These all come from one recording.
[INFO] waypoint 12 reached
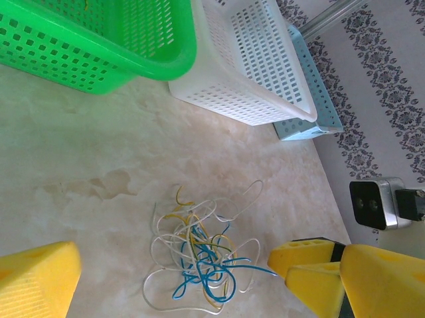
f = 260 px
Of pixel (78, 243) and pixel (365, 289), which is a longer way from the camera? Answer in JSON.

{"answer": "pixel (78, 243)"}

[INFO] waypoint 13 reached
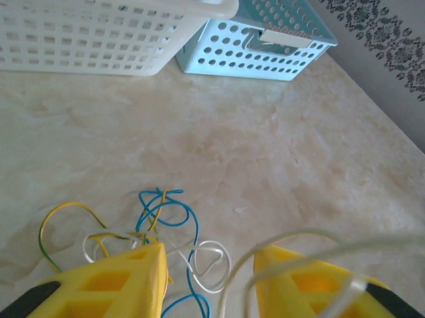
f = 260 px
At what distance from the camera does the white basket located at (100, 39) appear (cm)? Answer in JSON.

{"answer_cm": 19.2}

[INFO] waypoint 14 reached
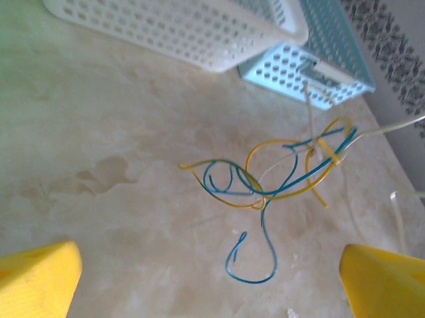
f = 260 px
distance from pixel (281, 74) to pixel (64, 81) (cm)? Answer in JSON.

{"answer_cm": 25.6}

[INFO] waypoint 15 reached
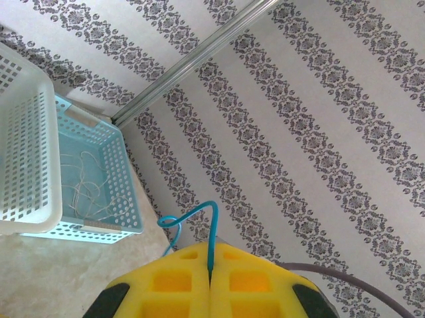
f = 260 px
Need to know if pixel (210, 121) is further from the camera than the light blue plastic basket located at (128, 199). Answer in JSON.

{"answer": true}

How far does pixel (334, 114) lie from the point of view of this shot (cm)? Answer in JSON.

{"answer_cm": 67.1}

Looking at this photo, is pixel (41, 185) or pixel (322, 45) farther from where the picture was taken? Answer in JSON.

{"answer": "pixel (322, 45)"}

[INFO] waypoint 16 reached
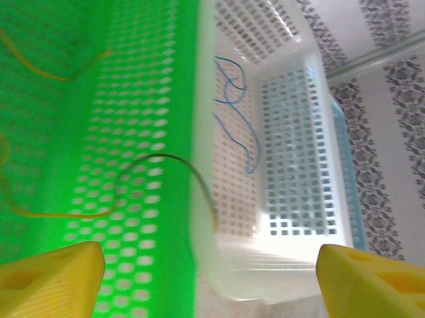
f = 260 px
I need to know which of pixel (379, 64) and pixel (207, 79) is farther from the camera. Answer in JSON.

{"answer": "pixel (379, 64)"}

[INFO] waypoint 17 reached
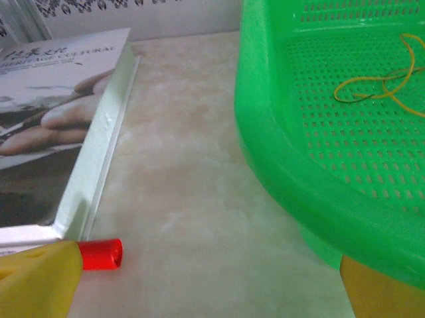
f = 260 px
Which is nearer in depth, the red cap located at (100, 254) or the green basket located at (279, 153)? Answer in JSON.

{"answer": "green basket"}

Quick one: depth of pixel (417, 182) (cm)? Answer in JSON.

{"answer_cm": 17.1}

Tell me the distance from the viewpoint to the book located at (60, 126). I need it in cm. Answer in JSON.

{"answer_cm": 20.0}

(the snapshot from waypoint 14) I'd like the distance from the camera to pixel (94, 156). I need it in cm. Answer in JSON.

{"answer_cm": 20.5}

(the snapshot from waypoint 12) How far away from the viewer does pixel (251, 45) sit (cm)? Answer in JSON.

{"answer_cm": 50.9}

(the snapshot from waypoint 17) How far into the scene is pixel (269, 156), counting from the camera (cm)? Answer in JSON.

{"answer_cm": 8.4}

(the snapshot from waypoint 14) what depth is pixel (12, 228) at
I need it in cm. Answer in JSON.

{"answer_cm": 16.0}

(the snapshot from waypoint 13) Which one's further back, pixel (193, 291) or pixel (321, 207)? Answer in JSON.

{"answer": "pixel (321, 207)"}

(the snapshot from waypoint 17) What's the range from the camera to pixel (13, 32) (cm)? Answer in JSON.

{"answer_cm": 39.7}

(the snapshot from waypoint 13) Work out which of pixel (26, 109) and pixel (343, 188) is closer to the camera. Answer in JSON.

{"answer": "pixel (26, 109)"}

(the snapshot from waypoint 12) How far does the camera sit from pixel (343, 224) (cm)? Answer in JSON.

{"answer_cm": 63.2}

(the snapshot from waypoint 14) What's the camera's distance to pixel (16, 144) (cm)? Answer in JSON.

{"answer_cm": 17.9}

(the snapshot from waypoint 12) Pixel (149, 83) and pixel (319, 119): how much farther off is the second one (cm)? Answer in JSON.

{"answer_cm": 34.0}

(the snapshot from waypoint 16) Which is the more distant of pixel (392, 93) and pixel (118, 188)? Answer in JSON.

{"answer": "pixel (392, 93)"}

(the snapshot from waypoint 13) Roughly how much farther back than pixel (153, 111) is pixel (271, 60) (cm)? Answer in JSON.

{"answer_cm": 7.6}

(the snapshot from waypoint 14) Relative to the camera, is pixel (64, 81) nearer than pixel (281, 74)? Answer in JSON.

{"answer": true}

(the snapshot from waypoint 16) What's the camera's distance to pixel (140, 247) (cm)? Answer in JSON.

{"answer_cm": 12.5}

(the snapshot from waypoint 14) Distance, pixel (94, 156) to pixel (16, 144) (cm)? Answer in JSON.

{"answer_cm": 5.1}

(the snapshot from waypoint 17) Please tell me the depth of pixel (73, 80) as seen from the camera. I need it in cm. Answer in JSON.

{"answer_cm": 24.8}

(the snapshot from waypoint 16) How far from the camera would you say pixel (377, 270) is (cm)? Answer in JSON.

{"answer_cm": 7.0}

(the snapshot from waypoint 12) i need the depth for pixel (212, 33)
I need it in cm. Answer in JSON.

{"answer_cm": 48.4}

